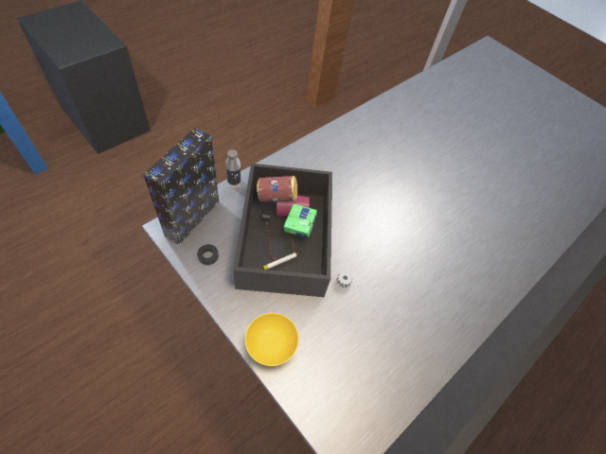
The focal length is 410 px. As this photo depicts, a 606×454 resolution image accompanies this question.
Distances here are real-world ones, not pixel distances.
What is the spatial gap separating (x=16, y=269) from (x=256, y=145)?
1556 mm

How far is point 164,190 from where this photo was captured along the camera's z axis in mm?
1013

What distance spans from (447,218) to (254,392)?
120.5 cm

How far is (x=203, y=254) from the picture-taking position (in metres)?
1.223

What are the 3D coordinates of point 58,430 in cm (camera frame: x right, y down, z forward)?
(-105.3, 87.8, 175.2)

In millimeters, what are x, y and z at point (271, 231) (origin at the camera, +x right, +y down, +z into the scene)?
(-100, 13, 1281)

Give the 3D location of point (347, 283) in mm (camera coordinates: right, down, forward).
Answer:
(129, 166, 1197)

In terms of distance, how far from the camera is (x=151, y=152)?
8.702 feet

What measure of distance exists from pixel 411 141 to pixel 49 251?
1952mm

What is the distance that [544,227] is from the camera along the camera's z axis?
1.417 metres

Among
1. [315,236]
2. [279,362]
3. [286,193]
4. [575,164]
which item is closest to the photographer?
[279,362]

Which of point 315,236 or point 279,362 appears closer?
point 279,362

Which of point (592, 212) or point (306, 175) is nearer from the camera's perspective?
point (306, 175)

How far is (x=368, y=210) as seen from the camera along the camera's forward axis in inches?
54.31

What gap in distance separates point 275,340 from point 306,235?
310 millimetres

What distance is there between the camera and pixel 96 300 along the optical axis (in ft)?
6.827

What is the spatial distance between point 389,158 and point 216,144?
1.557 meters

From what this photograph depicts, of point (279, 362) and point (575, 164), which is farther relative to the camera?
point (575, 164)

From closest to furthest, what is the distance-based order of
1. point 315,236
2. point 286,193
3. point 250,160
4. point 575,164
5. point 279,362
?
point 279,362 < point 286,193 < point 315,236 < point 575,164 < point 250,160

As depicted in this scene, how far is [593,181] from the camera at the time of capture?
1.568m

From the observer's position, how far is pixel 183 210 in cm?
114.8

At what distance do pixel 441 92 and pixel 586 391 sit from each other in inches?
66.47

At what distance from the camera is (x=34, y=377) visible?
1856 millimetres
